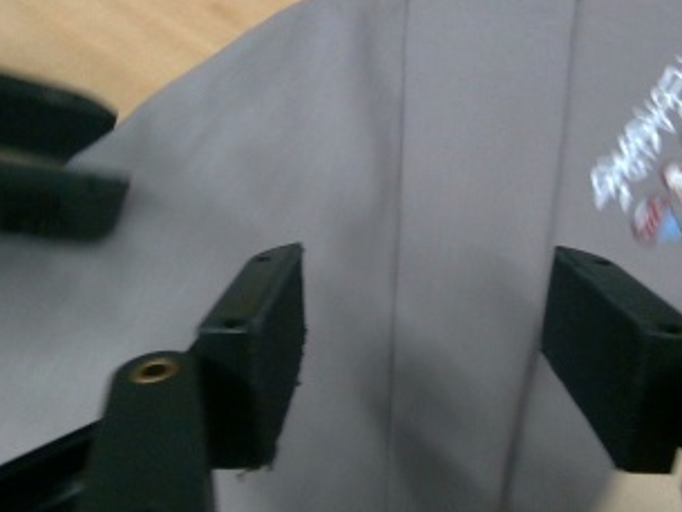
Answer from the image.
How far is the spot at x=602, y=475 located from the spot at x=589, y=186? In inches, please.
4.1 in
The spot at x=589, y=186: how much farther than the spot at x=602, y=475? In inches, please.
2.6 in
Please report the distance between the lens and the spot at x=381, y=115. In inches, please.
7.6 in
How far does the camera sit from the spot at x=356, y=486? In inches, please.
4.2 in
